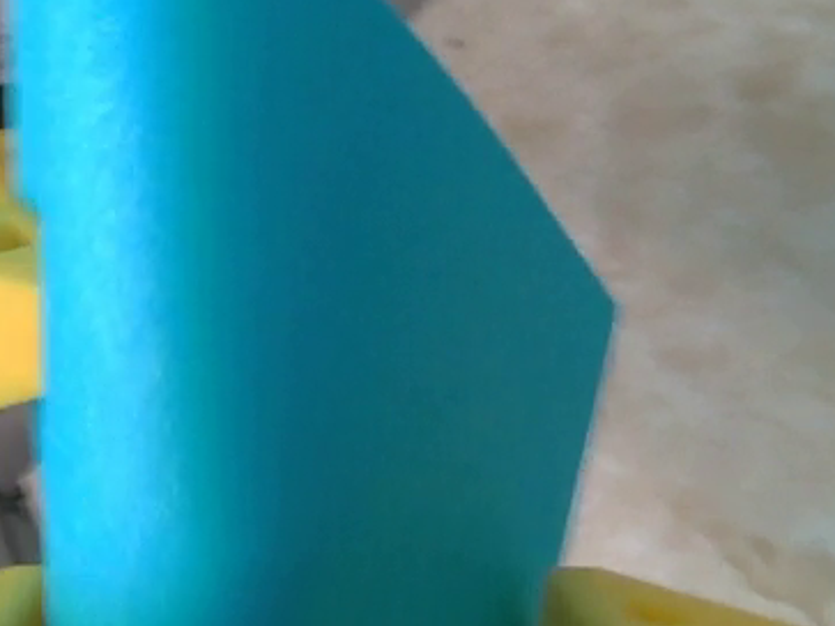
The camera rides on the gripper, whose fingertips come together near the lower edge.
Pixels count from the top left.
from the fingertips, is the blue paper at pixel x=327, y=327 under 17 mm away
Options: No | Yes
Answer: No
